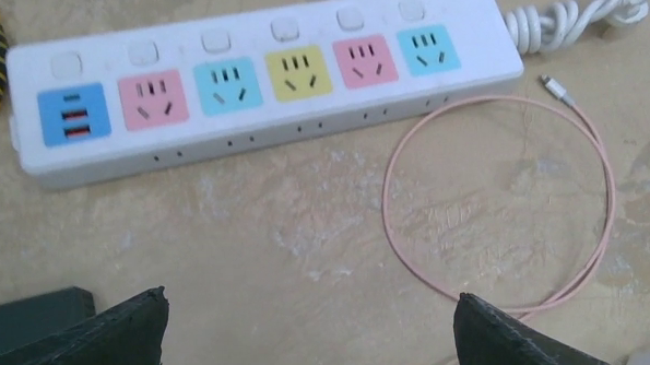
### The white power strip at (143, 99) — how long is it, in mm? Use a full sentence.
The object referred to as the white power strip at (143, 99) is roughly 299 mm long.

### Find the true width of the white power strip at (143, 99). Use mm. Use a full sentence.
To fit around the white power strip at (143, 99), the fingers should spread 82 mm.

